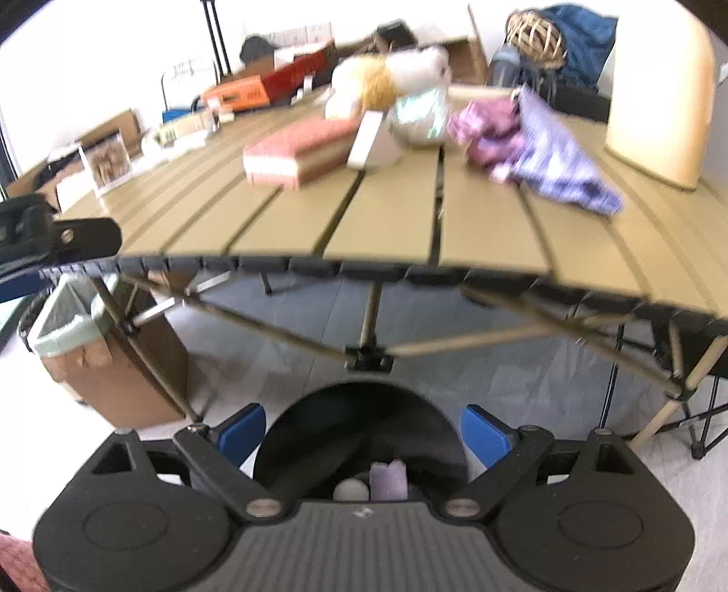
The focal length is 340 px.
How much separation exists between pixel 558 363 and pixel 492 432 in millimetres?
712

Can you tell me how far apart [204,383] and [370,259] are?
0.725m

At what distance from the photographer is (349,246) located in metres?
0.173

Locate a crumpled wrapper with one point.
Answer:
(420,116)

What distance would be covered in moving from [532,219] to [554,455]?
0.156m

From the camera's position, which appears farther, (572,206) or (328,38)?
(328,38)

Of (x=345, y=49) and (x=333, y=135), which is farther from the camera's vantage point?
(x=345, y=49)

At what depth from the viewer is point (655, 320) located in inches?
5.25

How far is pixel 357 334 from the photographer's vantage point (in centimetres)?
81.1

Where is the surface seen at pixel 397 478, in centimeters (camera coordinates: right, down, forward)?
(4.8, 22.8, 48.0)

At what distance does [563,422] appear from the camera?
59.2 cm

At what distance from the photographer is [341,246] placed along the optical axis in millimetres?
173

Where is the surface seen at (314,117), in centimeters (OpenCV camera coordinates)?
(-8.2, -33.5, 45.9)

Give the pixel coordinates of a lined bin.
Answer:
[73,313]

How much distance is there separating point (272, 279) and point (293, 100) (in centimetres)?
54.3

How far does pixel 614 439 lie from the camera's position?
7.3 centimetres

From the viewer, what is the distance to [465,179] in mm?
228

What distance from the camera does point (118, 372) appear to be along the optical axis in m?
0.524

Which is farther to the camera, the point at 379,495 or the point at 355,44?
the point at 355,44
